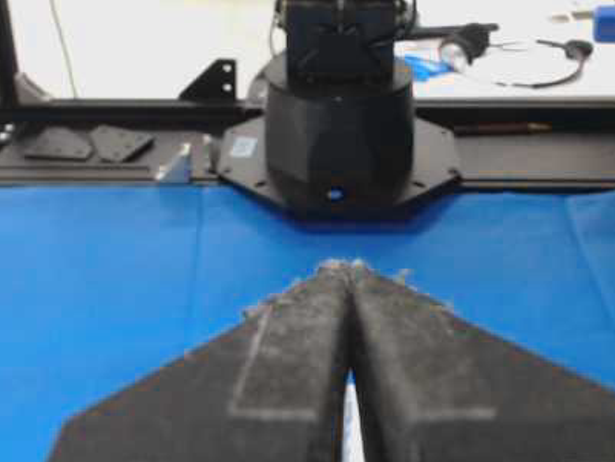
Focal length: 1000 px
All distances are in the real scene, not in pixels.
### Work out how far the point at (408,250) is from the point at (379,183).
6.2 cm.

### Give the depth of the point at (522,316) relative to the camera.
66.7 cm.

### Find which of the point at (497,42) and the point at (408,250) lies farther from the camera.
The point at (497,42).

### Camera distance of the point at (40,201)?
81.7 cm.

### Depth of the point at (519,74) from the viewer?
110.2 cm.

### What's the range from the camera to the point at (124,315)?
67.3 cm.

